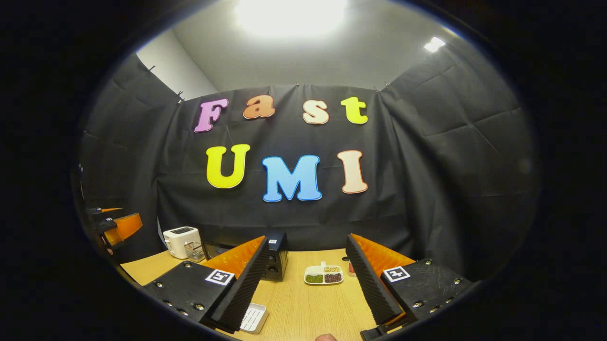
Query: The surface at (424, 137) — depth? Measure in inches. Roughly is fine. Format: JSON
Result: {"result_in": 26}
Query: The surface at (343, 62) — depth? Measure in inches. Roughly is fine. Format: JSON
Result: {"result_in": 67}
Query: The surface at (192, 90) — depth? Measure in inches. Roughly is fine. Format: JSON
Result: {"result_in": 65}
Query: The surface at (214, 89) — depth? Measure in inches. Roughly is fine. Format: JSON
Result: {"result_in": 87}
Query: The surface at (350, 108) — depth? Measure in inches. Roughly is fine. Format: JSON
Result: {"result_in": 40}
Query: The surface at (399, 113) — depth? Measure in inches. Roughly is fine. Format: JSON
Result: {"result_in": 34}
